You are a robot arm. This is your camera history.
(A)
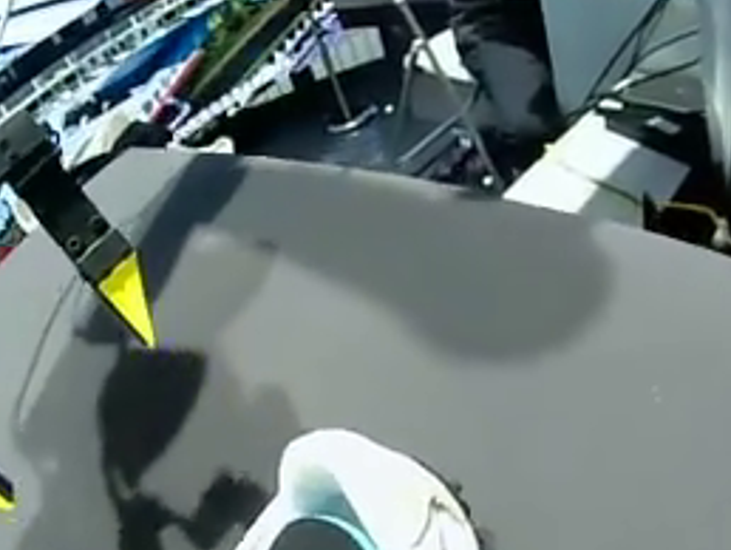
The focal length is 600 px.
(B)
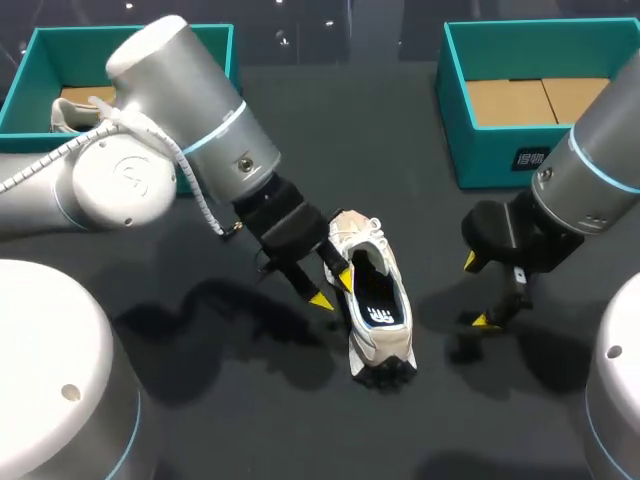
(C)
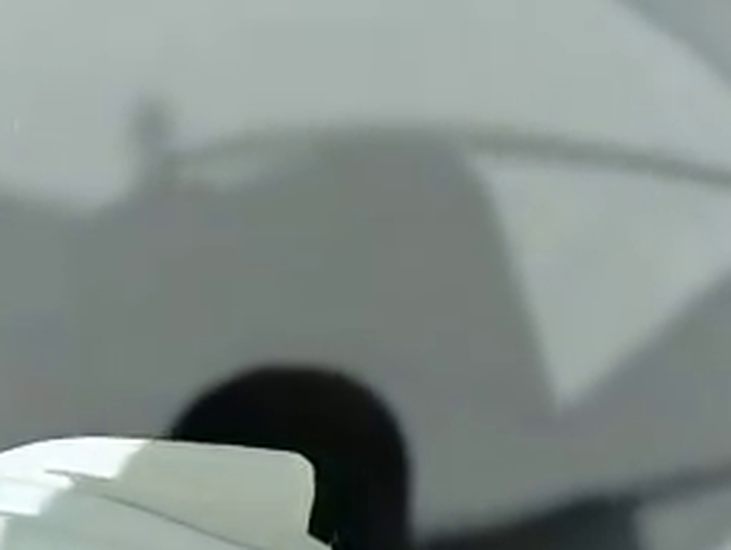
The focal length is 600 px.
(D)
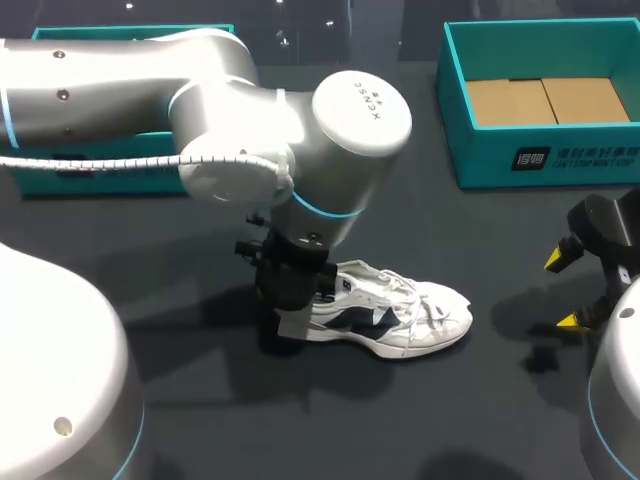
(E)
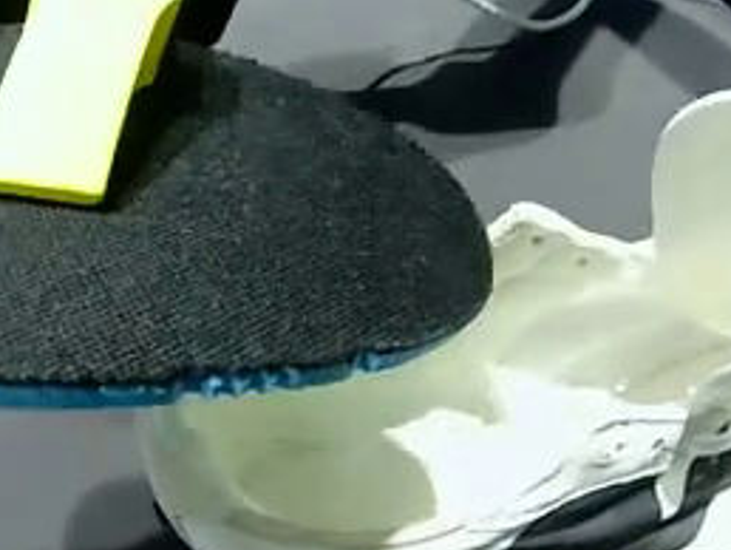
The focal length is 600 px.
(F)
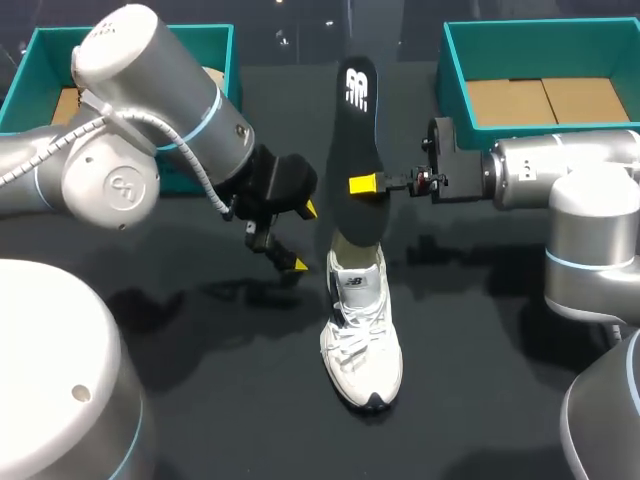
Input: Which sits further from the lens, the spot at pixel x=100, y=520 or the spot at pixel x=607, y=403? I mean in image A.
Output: spot at pixel x=100, y=520
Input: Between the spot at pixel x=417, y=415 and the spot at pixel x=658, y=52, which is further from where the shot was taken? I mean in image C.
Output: spot at pixel x=658, y=52
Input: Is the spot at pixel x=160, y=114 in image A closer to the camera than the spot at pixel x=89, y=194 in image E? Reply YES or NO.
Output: NO
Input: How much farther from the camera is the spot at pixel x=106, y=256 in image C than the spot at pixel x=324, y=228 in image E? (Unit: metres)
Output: 0.067
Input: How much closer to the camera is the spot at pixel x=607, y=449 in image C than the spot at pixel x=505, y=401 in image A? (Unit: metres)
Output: 0.115
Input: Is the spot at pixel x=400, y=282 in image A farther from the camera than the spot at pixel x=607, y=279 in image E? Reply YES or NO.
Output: YES
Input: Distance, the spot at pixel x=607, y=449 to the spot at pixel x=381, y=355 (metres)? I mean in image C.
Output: 0.085
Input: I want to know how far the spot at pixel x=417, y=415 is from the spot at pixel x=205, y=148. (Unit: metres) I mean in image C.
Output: 0.103
